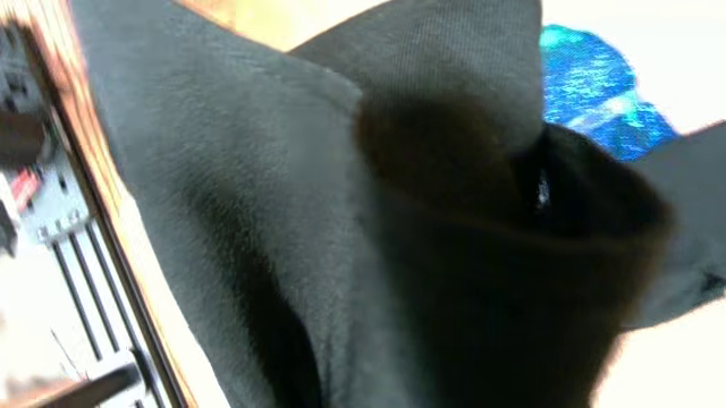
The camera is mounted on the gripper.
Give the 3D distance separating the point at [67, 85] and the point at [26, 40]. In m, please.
0.062 m.
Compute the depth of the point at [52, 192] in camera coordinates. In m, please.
0.369 m.
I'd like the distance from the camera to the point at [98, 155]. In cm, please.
38.1 cm.
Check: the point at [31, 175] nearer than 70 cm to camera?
Yep.
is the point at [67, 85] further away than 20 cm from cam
Yep.
